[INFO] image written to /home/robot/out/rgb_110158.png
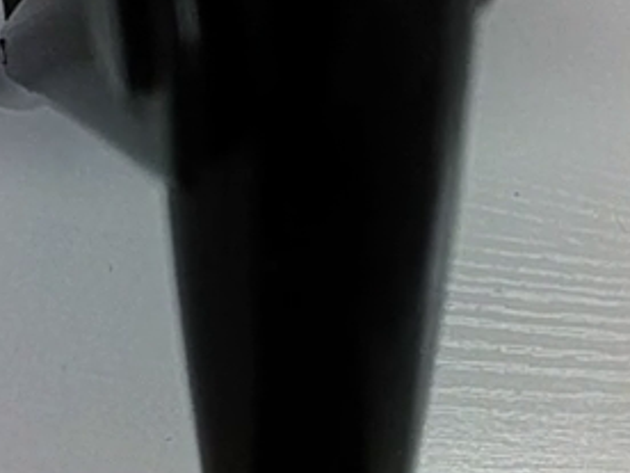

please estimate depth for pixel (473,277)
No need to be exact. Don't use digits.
Nineteen centimetres
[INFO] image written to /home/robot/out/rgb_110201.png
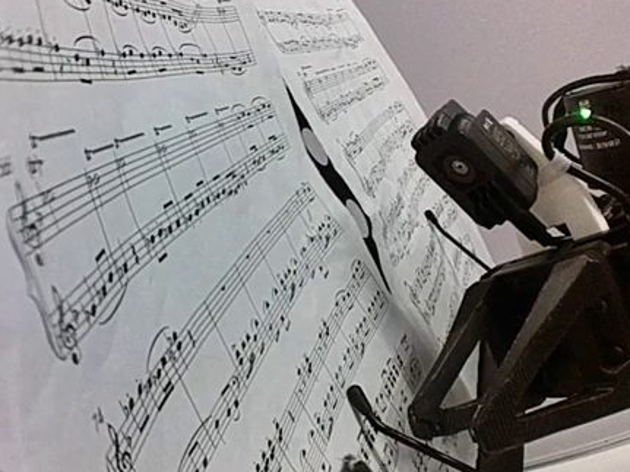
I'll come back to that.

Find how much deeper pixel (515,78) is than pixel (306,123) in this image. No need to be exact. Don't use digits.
Thirty-six centimetres
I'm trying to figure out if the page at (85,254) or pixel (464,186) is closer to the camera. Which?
The page at (85,254)
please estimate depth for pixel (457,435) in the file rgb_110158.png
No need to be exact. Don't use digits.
Seventeen centimetres
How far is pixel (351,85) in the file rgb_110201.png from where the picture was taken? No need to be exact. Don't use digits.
Thirty centimetres
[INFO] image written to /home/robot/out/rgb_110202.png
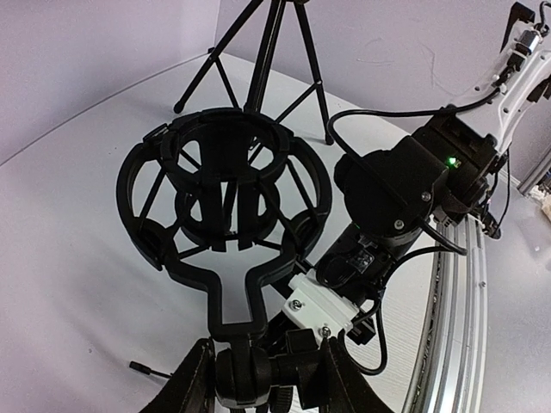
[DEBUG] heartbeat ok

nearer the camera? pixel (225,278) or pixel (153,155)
Pixel (153,155)
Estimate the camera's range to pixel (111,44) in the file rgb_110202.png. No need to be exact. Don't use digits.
Fifty-one centimetres
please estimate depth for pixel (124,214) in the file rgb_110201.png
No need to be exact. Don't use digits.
Eleven centimetres
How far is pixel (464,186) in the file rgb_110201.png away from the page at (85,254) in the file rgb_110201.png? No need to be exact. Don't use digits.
Sixteen centimetres
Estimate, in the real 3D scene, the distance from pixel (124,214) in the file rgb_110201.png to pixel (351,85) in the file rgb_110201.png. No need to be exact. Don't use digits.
Twenty-three centimetres
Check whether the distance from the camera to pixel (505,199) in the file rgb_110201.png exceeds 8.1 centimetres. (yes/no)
Yes
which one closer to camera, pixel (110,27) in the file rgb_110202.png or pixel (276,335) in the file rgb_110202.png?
Pixel (276,335) in the file rgb_110202.png
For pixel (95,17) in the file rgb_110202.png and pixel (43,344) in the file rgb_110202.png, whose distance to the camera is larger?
Pixel (95,17) in the file rgb_110202.png
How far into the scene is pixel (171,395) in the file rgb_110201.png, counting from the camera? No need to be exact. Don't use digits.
Ten centimetres
